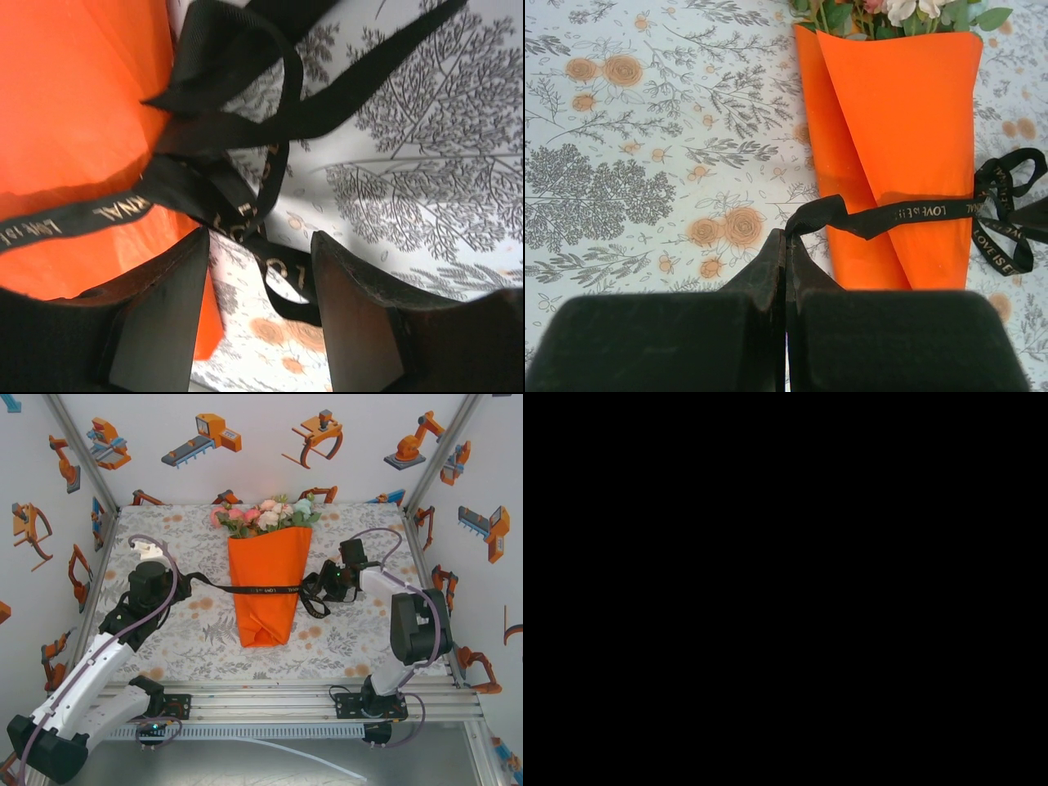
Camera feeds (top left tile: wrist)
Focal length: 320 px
Is the fingertip distance to the paper located at (x=74, y=105) shorter than 2 inches? Yes or no?
no
